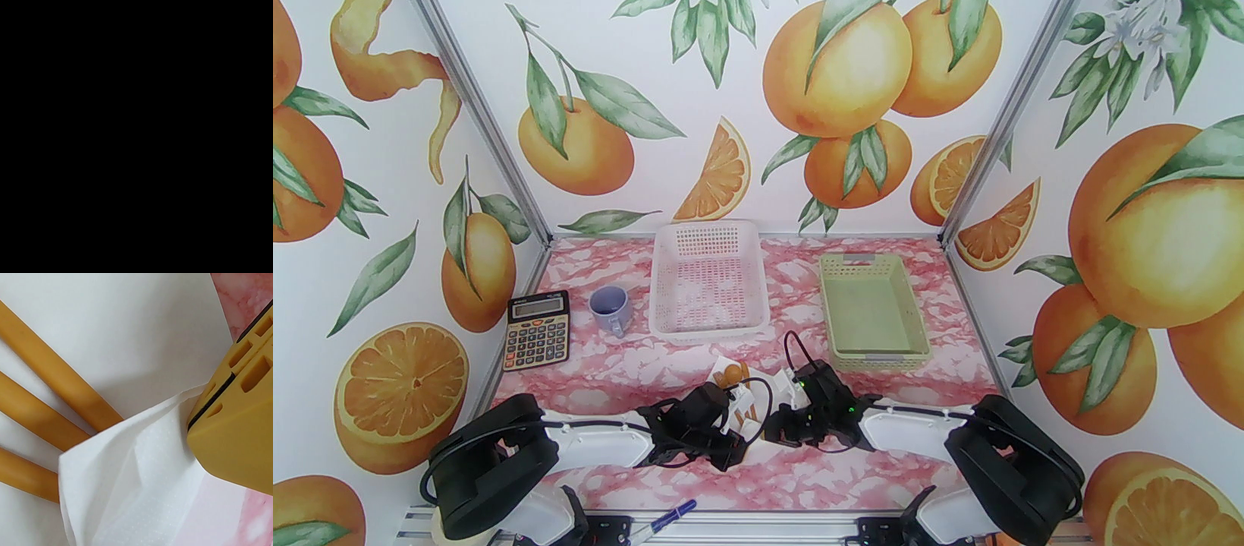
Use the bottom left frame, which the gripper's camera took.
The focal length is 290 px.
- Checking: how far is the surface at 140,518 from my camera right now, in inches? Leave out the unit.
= 3.1
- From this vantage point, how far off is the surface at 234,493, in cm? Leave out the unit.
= 10.9
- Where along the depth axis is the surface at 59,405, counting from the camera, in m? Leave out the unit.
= 0.083
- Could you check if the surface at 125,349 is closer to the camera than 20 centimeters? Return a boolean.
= true
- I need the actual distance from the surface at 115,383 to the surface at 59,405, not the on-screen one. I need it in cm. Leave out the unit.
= 1.9
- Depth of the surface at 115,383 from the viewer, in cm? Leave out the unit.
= 9.2
